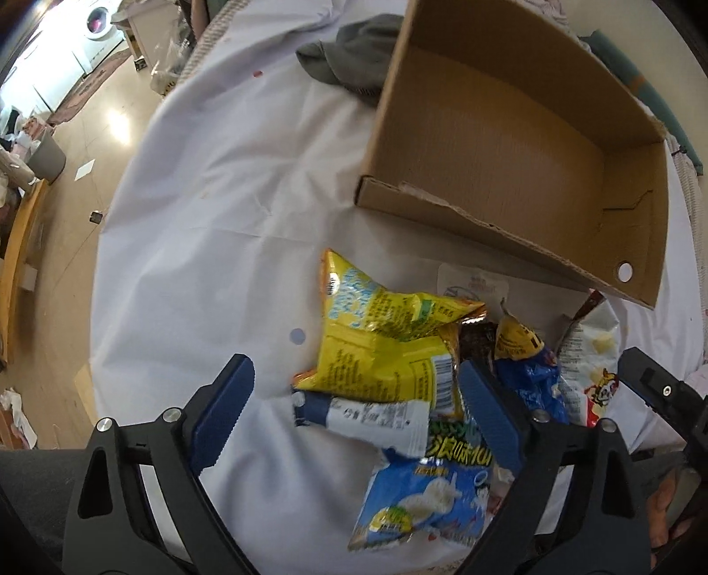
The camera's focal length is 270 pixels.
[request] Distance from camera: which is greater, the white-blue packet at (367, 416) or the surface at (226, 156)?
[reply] The surface at (226, 156)
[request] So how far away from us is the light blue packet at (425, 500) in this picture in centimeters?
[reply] 9.9 centimetres
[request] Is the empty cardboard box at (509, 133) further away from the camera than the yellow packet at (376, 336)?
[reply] Yes
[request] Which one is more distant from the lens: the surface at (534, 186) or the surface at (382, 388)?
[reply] The surface at (534, 186)
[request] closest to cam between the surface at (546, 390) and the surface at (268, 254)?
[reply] The surface at (546, 390)
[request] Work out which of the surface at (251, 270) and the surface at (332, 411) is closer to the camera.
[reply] The surface at (332, 411)
